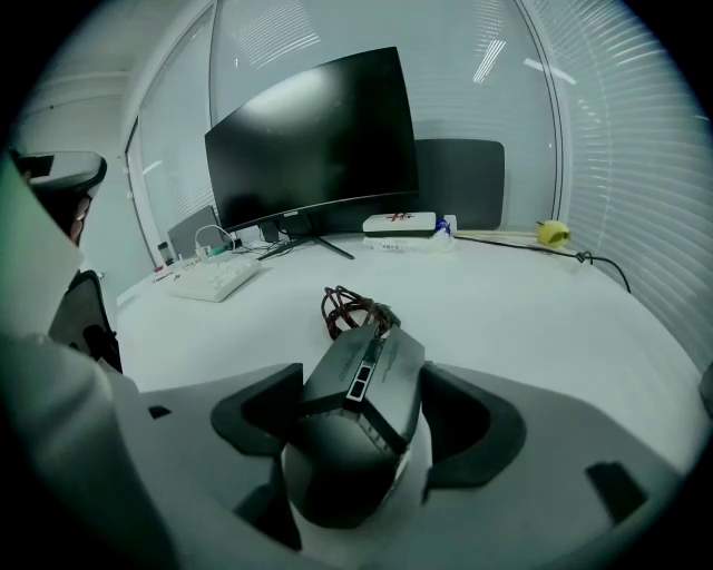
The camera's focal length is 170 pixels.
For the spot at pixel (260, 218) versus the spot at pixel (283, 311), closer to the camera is the spot at pixel (283, 311).
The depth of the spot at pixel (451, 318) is 16.8 centimetres.
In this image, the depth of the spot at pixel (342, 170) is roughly 32.8 centimetres.
